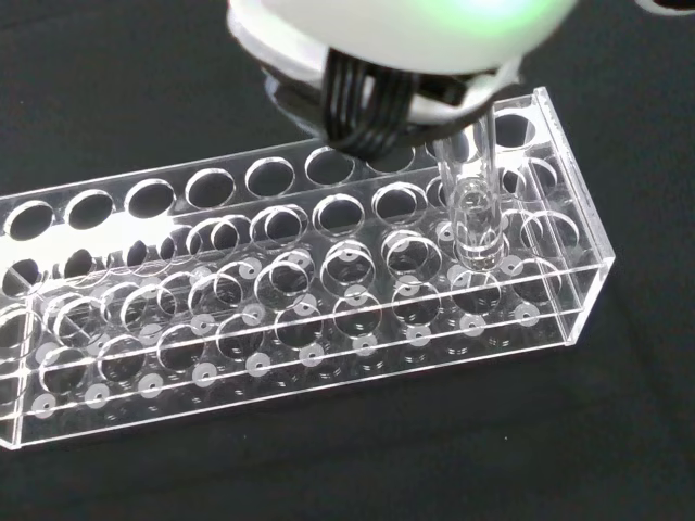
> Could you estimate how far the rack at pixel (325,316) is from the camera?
10.2 in
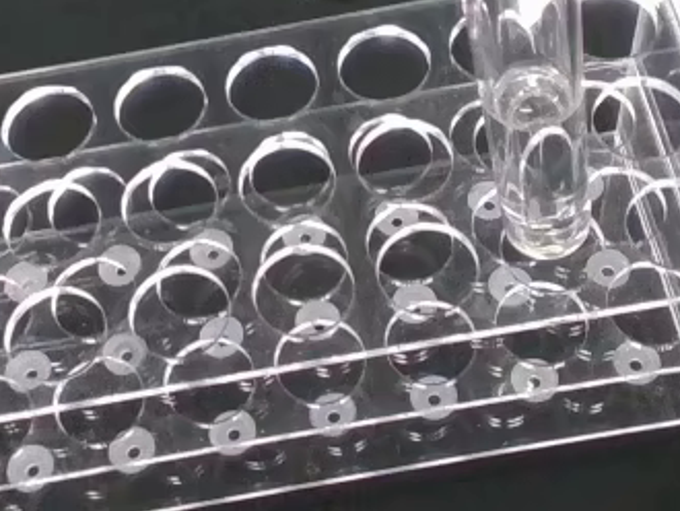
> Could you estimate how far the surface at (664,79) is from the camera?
10.1 in
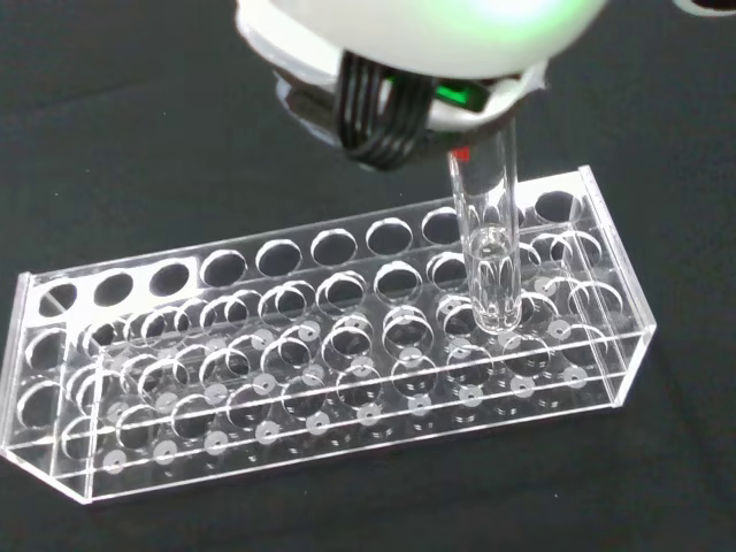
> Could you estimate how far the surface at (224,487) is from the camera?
12.6 in
